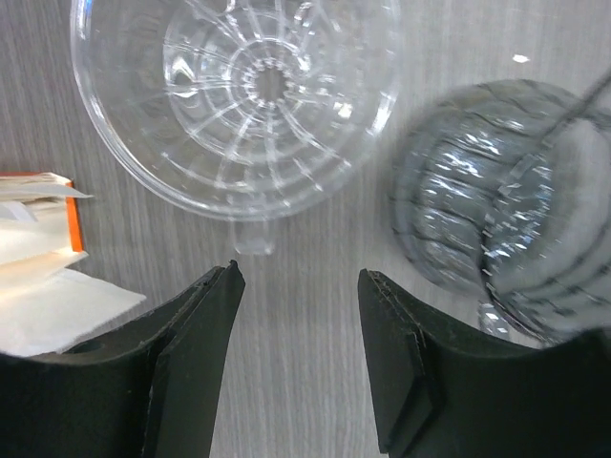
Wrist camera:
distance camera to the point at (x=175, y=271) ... 9.0 inches
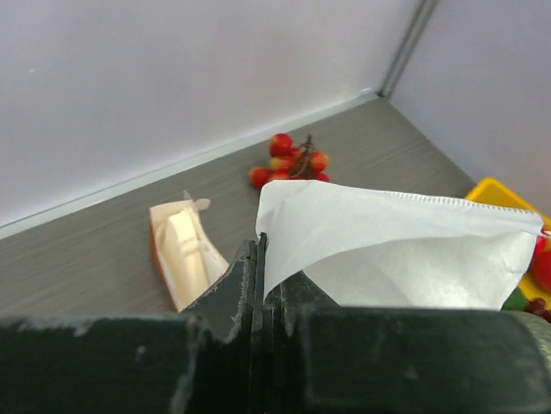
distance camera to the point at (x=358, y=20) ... 27.9 inches
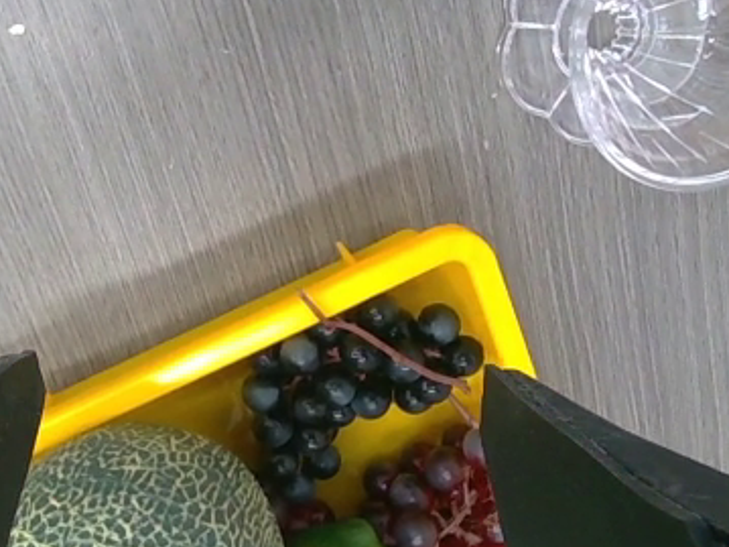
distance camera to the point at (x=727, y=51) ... 13.2 inches
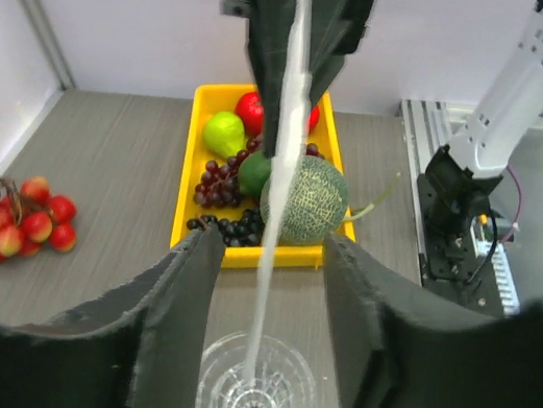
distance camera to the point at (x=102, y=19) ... 30.5 inches
